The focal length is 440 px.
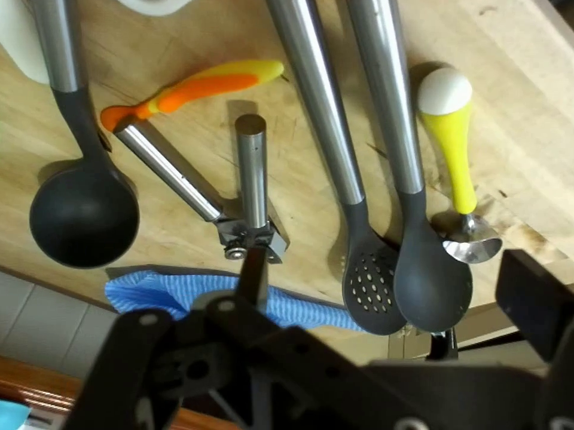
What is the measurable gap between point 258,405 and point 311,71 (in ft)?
0.558

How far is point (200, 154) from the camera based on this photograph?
0.330 meters

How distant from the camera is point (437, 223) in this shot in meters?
0.334

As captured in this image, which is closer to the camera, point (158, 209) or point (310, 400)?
point (310, 400)

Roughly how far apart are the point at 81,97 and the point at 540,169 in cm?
28.9

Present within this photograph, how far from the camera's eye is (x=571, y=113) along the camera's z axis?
0.793 ft

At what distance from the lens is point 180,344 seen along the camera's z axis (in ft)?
0.361

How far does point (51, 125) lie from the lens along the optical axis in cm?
33.4

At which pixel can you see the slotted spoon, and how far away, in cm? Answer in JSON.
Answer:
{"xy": [370, 283], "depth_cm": 39.0}

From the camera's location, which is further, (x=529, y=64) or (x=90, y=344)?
(x=90, y=344)

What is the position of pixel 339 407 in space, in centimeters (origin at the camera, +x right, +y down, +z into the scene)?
(0.9, 3.3, 7.3)

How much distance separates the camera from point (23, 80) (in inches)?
11.79

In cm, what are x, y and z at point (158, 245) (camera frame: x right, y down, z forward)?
(-13.5, 3.2, 46.7)

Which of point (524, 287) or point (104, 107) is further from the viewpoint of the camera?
point (104, 107)

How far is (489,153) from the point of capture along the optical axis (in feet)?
0.909

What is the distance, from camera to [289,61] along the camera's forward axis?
22.5 cm

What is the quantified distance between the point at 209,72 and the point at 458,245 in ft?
0.731

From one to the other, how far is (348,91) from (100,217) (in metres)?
0.251
